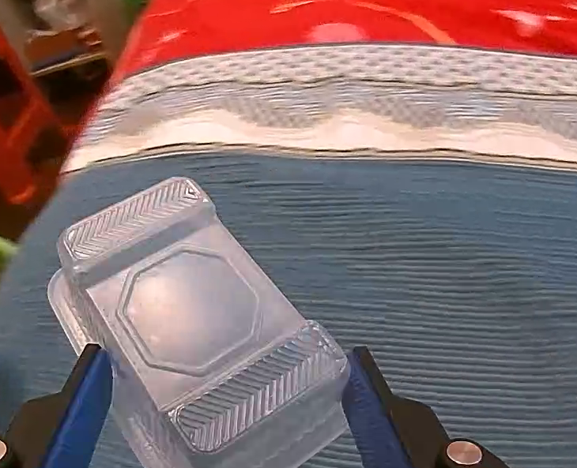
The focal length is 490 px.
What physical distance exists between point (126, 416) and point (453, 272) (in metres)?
0.197

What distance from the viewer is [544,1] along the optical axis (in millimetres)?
497

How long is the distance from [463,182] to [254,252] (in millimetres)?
146

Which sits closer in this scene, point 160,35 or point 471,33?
point 471,33

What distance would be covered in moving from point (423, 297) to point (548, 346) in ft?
0.239

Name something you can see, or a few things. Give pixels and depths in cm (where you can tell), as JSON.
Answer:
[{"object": "clear plastic food container", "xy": [199, 338]}, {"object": "blue blanket", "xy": [499, 338], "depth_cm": 22.5}]

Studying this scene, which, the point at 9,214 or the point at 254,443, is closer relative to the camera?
the point at 254,443

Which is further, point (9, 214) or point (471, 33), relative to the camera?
point (9, 214)

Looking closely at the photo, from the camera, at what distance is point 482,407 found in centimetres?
20.2

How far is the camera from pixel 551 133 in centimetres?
33.6

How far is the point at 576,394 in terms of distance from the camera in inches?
7.68

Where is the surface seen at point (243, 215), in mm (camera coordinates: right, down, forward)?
(-28, -12, 311)

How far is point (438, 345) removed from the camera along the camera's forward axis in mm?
229

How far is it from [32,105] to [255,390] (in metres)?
1.454

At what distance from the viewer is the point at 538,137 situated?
0.334m

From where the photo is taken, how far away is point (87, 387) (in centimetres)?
9.1

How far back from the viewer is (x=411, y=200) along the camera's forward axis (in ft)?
0.988

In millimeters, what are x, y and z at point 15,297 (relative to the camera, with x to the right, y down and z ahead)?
(-192, 46, 305)
